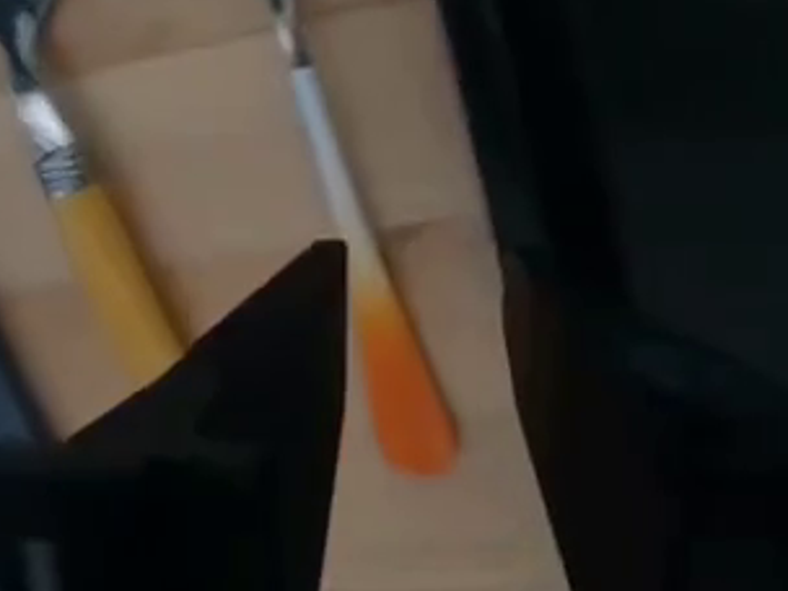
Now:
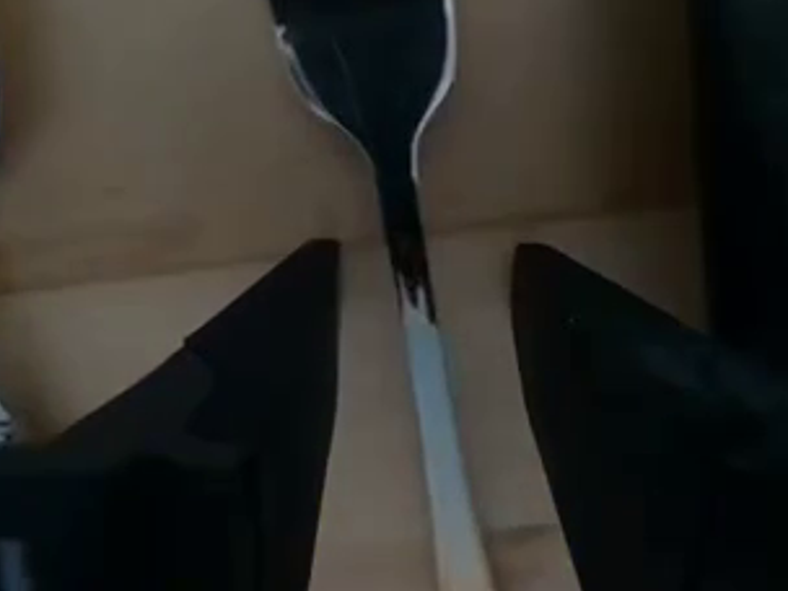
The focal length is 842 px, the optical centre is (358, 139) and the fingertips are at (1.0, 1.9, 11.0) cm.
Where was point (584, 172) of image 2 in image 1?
out of view
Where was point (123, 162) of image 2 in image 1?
out of view
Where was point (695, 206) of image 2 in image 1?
out of view
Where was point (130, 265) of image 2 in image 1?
[142, 52]
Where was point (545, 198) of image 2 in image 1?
out of view
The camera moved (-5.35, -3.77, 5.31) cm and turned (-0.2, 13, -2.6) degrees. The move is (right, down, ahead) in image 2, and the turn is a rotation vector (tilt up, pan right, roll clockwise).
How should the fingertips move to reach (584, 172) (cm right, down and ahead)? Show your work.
Match in image 1: out of view, so can't triangulate
Estimated depth ~ 10.3 cm
Right of the camera = (x - centre x) * depth / focal length = (584 - 358) * 10.3 / 842 = 2.8 cm
Down from the camera = (y - centre y) * depth / focal length = (172 - 139) * 10.3 / 842 = 0.4 cm
Offset = (right, down, depth) - fingertips = (2.8, 0.4, 10.3) - (1.0, 1.9, 11.0) = (1.8, -1.5, -0.7) cm
Between the fingers? maybe
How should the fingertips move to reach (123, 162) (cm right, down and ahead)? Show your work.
Match in image 1: out of view, so can't triangulate
Estimated depth ~ 10.3 cm
Right of the camera = (x - centre x) * depth / focal length = (123 - 358) * 10.3 / 842 = -2.9 cm
Down from the camera = (y - centre y) * depth / focal length = (162 - 139) * 10.3 / 842 = 0.3 cm
Offset = (right, down, depth) - fingertips = (-2.9, 0.3, 10.3) - (1.0, 1.9, 11.0) = (-3.9, -1.6, -0.7) cm
Between the fingers? maybe
